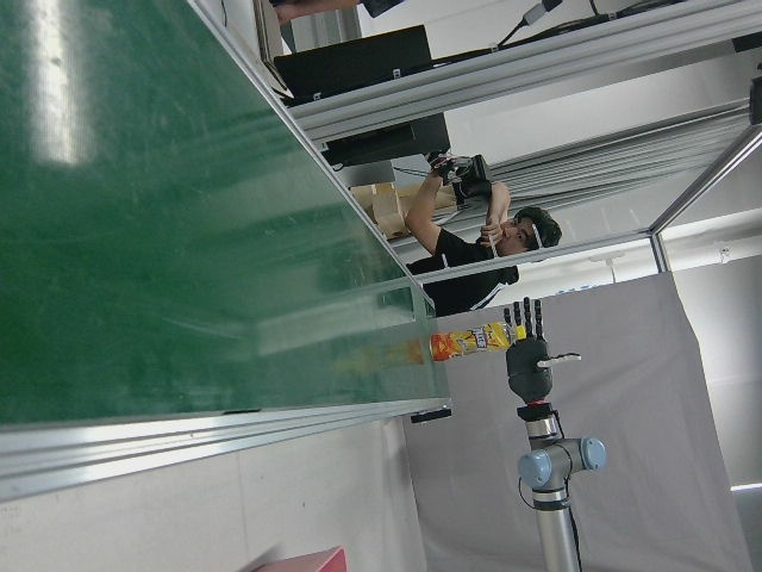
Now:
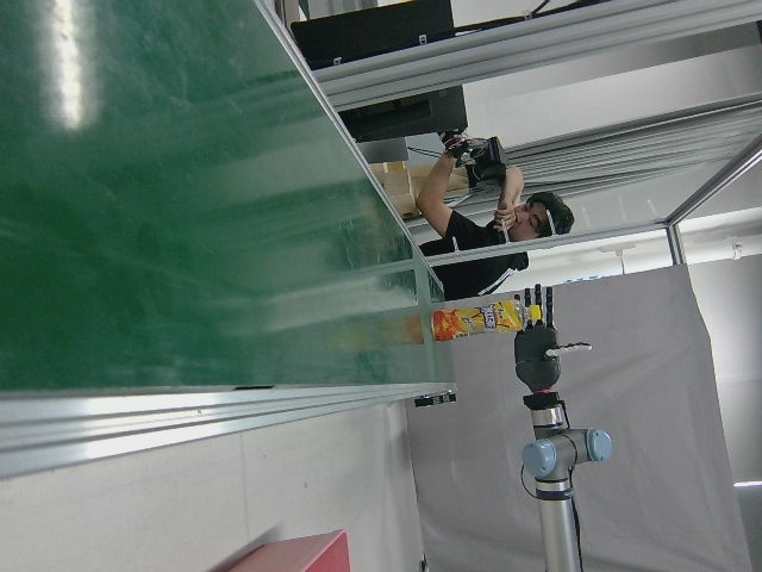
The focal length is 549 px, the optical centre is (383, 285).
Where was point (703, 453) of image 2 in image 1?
[698, 457]
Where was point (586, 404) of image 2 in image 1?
[580, 413]
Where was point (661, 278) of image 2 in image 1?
[647, 286]
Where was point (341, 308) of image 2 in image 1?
[329, 329]
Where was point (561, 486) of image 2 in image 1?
[557, 496]
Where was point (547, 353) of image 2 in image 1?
[538, 364]
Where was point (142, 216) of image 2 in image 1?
[134, 254]
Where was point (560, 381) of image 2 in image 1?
[552, 392]
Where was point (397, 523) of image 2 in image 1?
[397, 542]
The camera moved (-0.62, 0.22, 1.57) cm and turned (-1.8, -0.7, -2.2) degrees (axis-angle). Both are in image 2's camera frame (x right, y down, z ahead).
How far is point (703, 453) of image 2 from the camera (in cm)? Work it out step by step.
Match in image 1: (698, 457)
Lens distortion: small
With the camera's turn undone = (698, 457) rotated by (1.8, 0.7, 2.2) degrees = (697, 451)
Parallax in x = 697 - 703 = -6 px, too small to triangulate
Depth: about 155.1 cm
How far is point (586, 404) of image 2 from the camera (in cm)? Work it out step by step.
Match in image 1: (580, 413)
Lens distortion: small
With the camera's turn undone = (580, 413) rotated by (1.8, 0.7, 2.2) degrees = (581, 403)
Parallax in x = 581 - 586 = -5 px, too small to triangulate
Depth: about 163.8 cm
